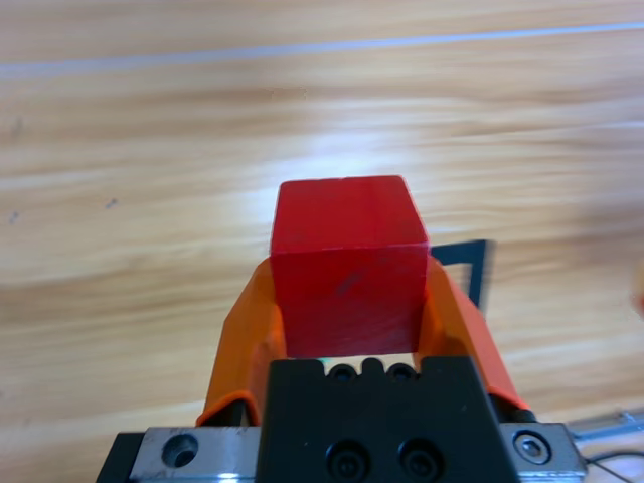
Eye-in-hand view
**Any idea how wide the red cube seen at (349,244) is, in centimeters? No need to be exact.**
Probably around 4 centimeters.

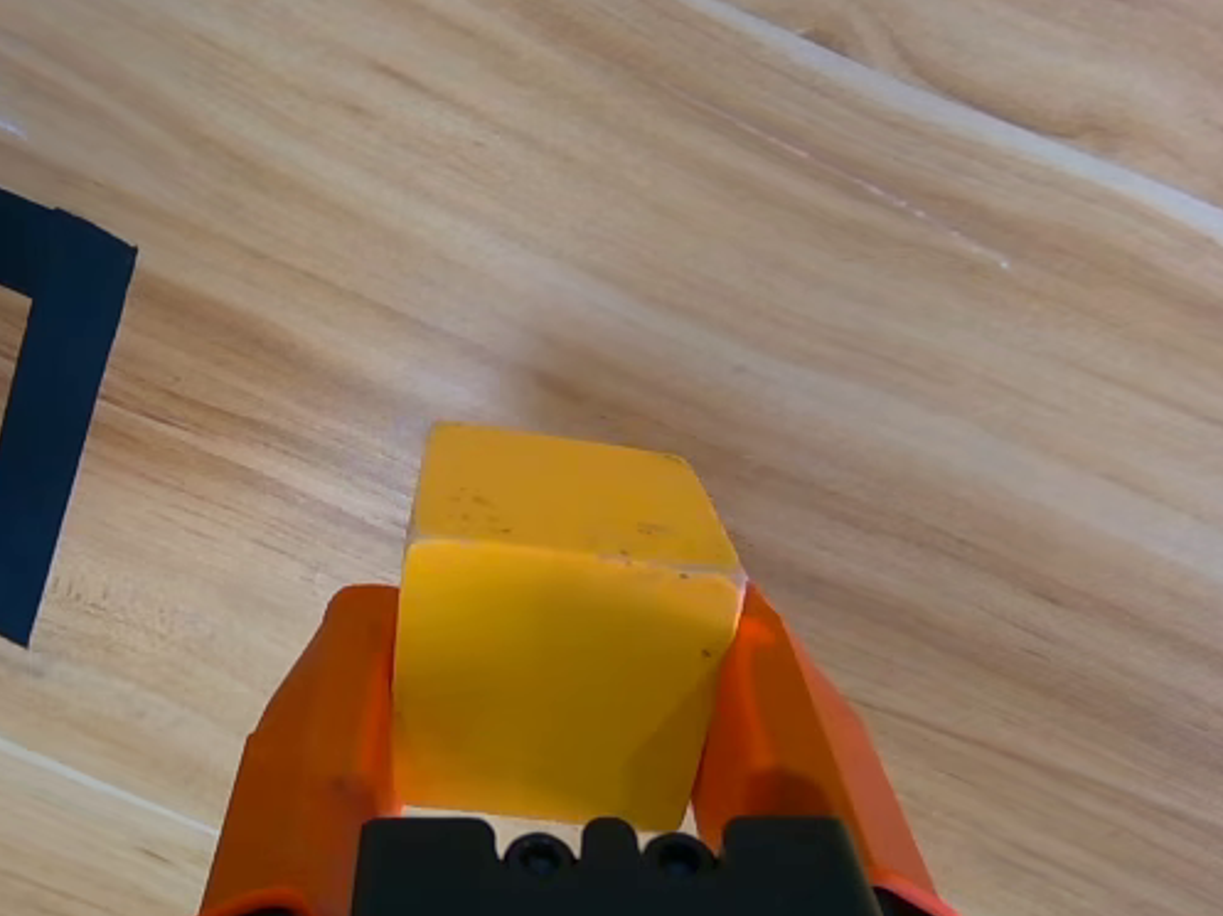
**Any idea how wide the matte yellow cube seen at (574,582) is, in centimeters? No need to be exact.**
Probably around 4 centimeters.

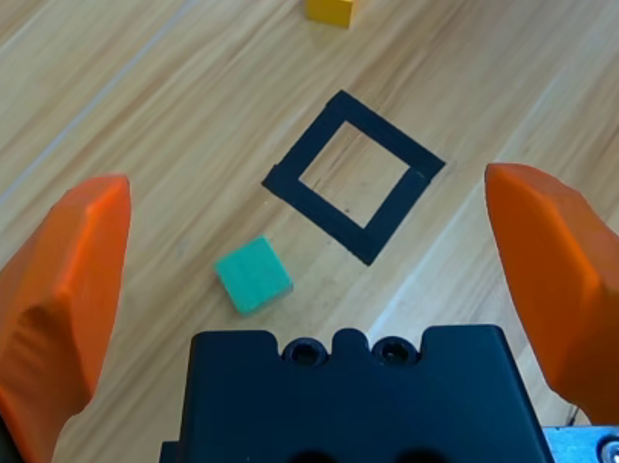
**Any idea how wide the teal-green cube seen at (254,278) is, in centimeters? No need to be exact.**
Probably around 4 centimeters.

